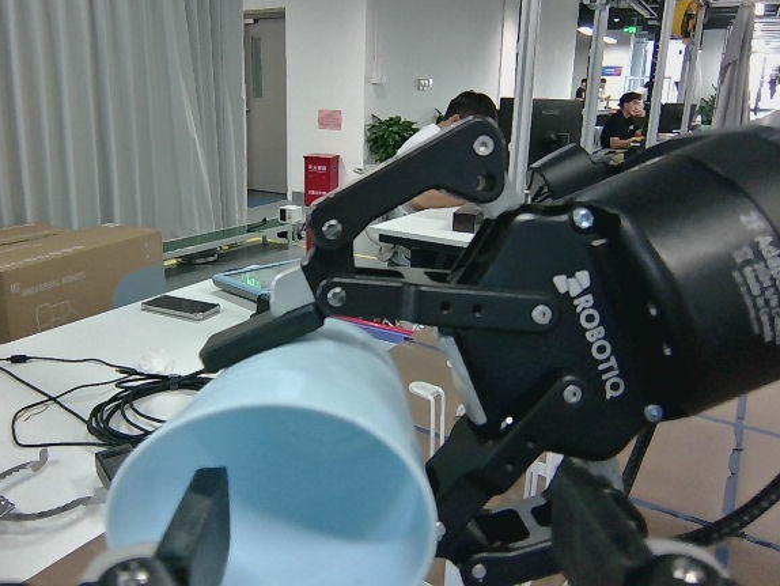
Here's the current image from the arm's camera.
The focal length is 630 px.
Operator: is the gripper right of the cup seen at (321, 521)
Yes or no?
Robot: yes
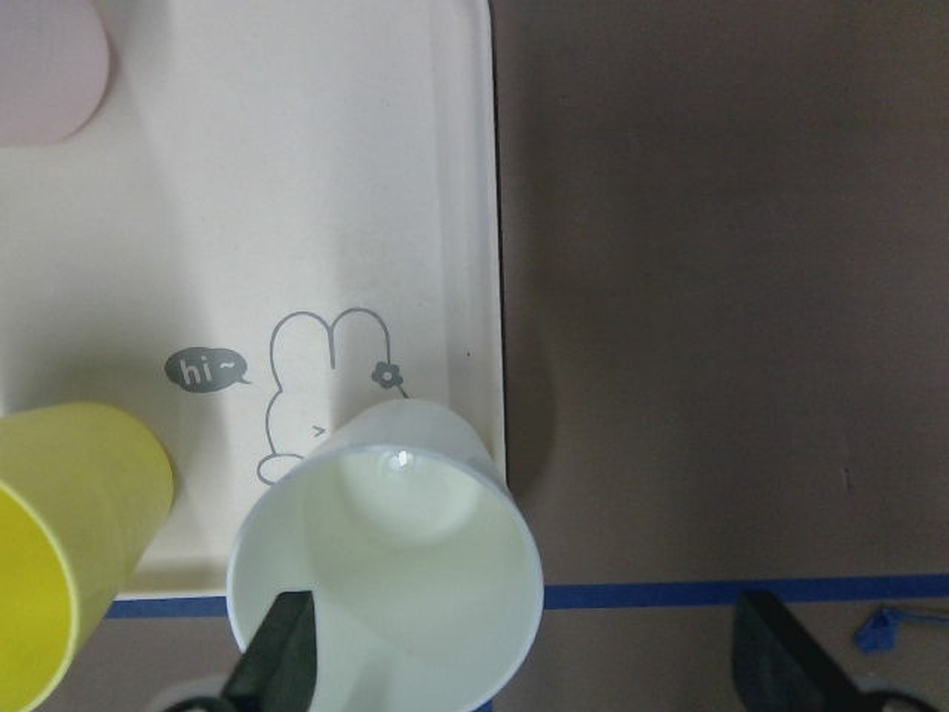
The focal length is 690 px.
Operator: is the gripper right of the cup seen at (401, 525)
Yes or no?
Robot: yes
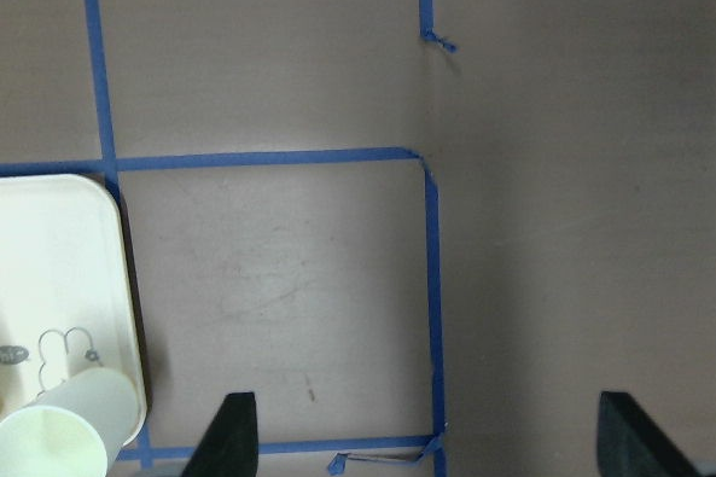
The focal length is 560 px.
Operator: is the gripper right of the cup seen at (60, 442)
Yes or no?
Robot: yes
